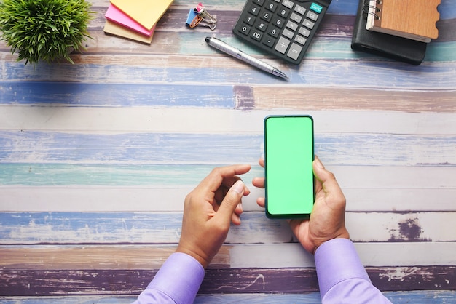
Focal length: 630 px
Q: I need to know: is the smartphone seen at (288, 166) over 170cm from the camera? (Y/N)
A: N
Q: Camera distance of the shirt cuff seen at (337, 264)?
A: The shirt cuff seen at (337, 264) sits about 91.4cm away.
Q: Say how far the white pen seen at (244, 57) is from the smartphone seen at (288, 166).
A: Roughly 18.9cm.
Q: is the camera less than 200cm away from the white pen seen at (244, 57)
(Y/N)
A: Y
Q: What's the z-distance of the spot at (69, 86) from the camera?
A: 99.2cm, roughly.
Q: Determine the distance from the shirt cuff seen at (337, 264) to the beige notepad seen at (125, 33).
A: Somewhere around 48.2cm.
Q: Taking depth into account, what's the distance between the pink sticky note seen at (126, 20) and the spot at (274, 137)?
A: Estimated: 29.7cm.
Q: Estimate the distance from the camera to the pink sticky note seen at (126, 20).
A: Its depth is about 98.8cm.
